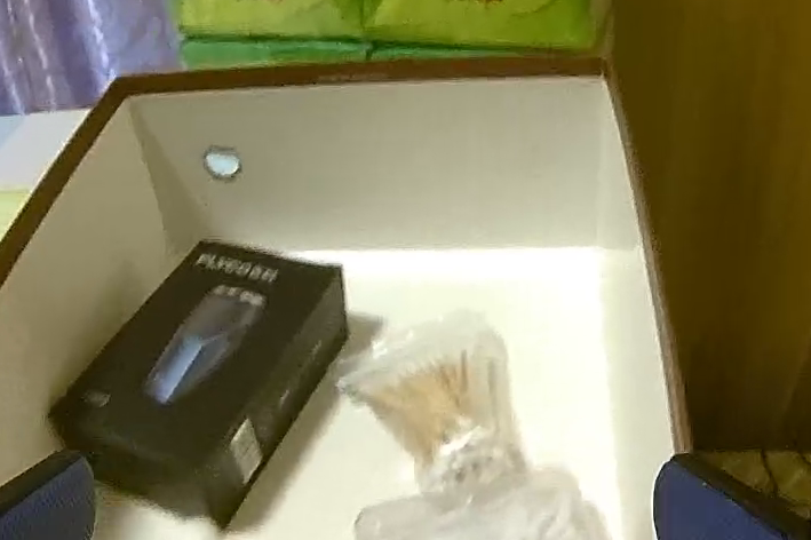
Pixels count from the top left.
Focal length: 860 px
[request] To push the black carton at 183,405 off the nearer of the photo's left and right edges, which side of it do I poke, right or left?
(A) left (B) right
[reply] B
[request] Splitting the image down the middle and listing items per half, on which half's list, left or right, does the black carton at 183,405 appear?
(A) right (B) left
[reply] B
